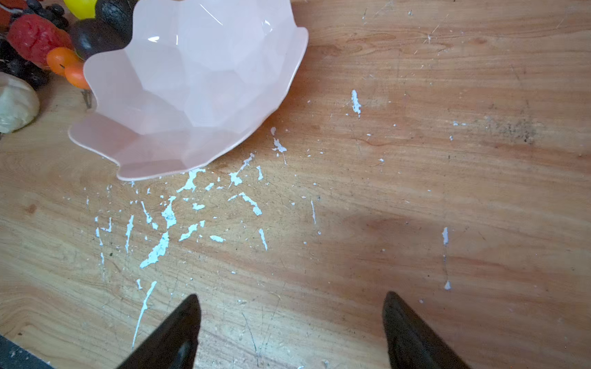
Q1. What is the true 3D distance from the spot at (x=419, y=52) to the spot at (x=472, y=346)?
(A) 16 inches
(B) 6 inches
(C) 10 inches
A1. (C)

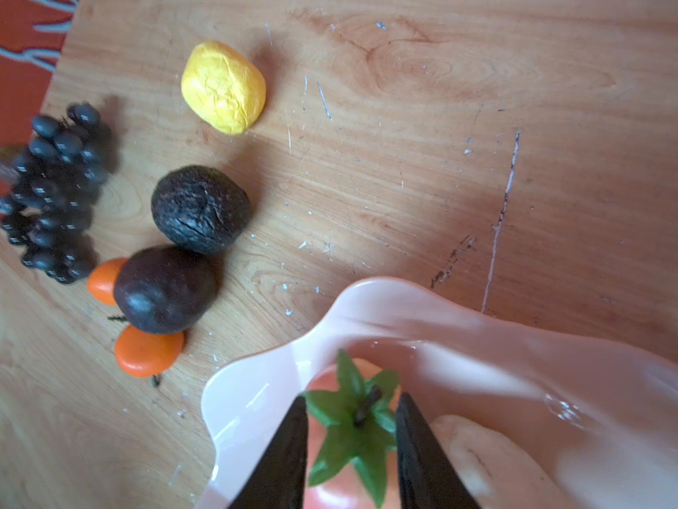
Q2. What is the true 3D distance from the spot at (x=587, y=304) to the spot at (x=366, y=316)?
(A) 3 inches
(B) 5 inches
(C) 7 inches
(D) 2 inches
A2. (B)

